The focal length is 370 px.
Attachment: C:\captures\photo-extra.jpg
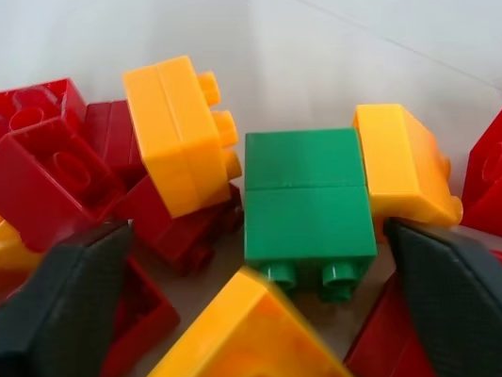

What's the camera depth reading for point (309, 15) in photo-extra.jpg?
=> about 7.2 inches
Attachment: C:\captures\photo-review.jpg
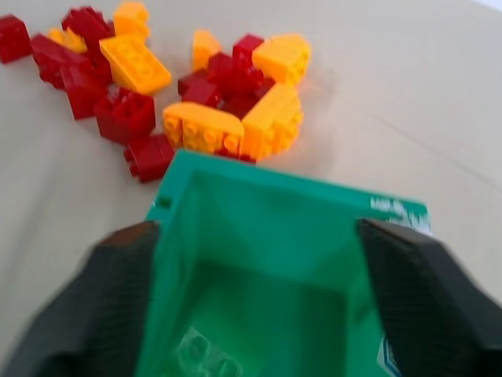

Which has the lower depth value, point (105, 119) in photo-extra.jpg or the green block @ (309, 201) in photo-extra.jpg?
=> the green block @ (309, 201) in photo-extra.jpg
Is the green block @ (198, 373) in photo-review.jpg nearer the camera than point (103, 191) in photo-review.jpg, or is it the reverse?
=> the green block @ (198, 373) in photo-review.jpg
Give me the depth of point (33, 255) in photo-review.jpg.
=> about 8.6 inches
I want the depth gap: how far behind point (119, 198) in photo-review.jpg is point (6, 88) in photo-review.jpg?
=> about 2.7 inches
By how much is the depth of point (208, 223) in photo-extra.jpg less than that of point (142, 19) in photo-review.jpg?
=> 8.5 inches
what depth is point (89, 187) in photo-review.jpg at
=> about 10.0 inches
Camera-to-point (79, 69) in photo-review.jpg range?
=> about 11.2 inches
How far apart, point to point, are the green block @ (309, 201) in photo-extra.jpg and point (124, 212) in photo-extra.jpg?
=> about 2.1 inches
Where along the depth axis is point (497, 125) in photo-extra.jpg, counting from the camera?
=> about 4.5 inches
